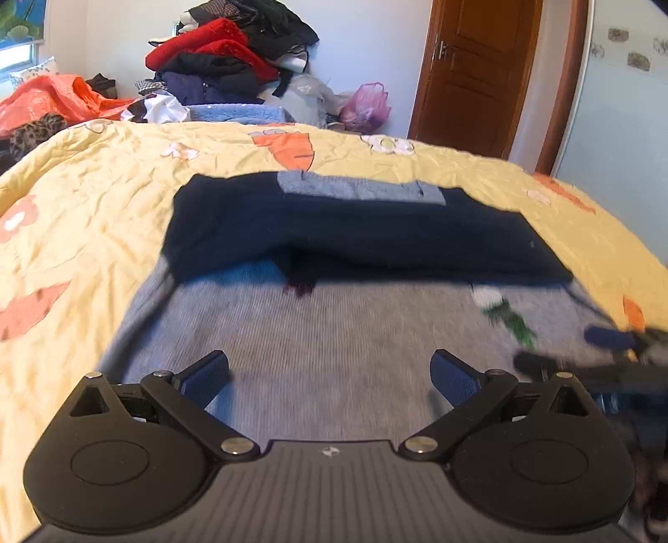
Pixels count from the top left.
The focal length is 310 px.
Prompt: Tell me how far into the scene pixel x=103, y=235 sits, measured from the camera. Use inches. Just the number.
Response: 8.9

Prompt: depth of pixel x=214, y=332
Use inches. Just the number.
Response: 6.6

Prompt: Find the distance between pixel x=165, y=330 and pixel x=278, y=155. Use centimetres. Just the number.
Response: 30.3

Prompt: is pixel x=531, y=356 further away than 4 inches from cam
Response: yes

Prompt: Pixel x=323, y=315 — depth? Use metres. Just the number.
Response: 0.194

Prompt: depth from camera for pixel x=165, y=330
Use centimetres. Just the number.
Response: 16.3

